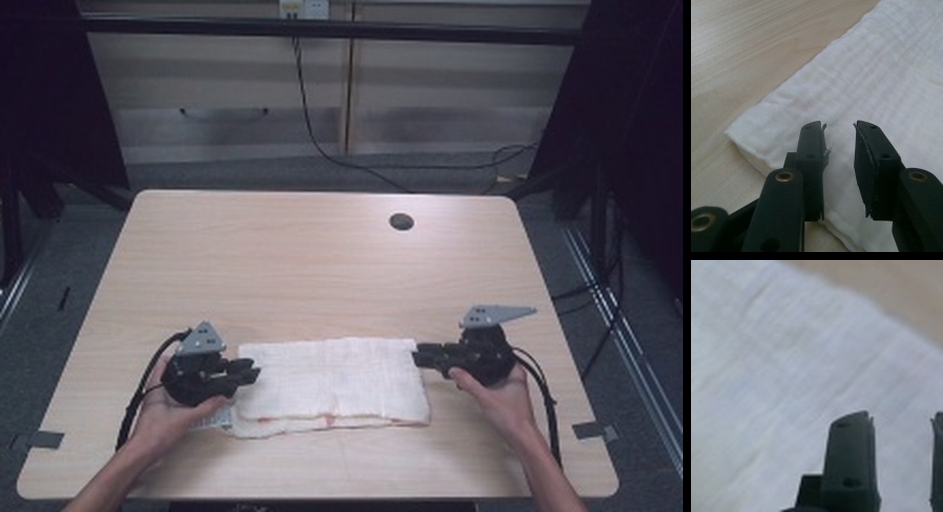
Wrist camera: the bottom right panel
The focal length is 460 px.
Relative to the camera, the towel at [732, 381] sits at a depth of 225mm.
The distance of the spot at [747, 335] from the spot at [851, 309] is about 56mm.
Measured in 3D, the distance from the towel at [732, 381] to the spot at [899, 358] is 81mm.
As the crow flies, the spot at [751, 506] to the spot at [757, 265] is 158mm.
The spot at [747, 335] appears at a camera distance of 244mm.
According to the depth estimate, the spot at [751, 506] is 175mm from the camera.
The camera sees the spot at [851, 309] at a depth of 230mm.
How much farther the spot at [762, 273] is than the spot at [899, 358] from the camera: 76mm.
